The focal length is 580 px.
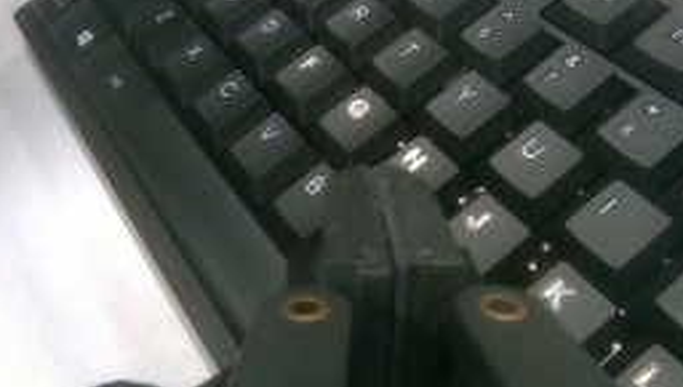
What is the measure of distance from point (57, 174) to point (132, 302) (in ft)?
0.168

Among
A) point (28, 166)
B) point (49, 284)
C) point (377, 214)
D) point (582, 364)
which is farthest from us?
point (28, 166)

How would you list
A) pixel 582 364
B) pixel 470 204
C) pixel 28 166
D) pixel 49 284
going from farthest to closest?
1. pixel 28 166
2. pixel 49 284
3. pixel 470 204
4. pixel 582 364

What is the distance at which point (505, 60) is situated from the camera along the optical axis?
0.417ft

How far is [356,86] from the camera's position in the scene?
135 millimetres

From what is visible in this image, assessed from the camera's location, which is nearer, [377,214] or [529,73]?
[377,214]

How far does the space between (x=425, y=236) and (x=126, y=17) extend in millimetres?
125

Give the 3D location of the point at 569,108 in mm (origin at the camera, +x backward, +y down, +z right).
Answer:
(-118, -17, 46)

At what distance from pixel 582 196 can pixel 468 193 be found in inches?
0.83

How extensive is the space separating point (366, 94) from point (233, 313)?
57 millimetres

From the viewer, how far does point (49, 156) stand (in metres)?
0.169

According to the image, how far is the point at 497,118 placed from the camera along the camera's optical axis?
12.1cm

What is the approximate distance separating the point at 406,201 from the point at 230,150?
57 millimetres

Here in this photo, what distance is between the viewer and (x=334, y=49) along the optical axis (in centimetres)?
14.4

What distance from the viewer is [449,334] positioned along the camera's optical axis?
7.0cm

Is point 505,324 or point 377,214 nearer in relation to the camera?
point 505,324

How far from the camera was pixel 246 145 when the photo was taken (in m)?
0.132

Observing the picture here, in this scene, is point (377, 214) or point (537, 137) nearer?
point (377, 214)

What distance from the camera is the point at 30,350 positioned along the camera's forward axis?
139 mm

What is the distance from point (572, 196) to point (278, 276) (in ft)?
0.188

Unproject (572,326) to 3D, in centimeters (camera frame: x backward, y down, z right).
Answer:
(-9.8, 2.2, 3.8)

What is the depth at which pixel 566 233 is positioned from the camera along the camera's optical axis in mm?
107

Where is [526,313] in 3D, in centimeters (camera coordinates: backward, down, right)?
(-6.8, 1.4, 2.1)
